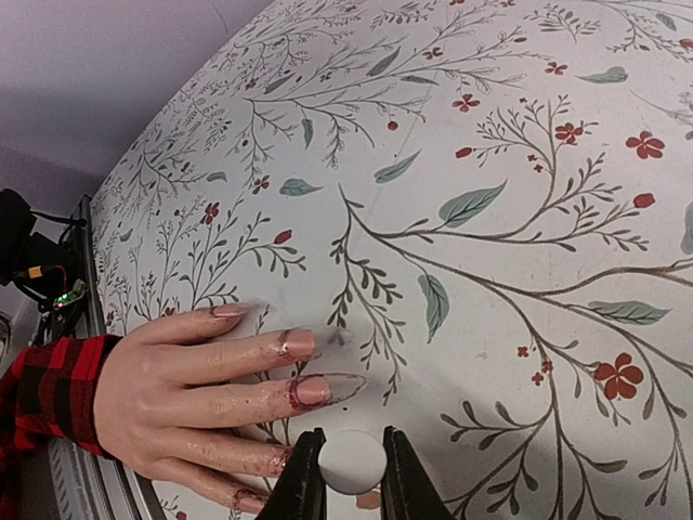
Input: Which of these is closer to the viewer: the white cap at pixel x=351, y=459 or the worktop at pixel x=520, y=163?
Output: white cap
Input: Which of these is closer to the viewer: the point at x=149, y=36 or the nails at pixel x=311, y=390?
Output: nails at pixel x=311, y=390
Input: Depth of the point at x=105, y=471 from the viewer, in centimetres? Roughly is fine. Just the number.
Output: 18
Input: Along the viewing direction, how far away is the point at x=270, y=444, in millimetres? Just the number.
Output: 126
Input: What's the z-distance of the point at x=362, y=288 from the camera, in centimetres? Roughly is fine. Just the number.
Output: 15
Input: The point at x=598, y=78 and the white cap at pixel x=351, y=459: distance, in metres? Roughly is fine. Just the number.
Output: 0.19
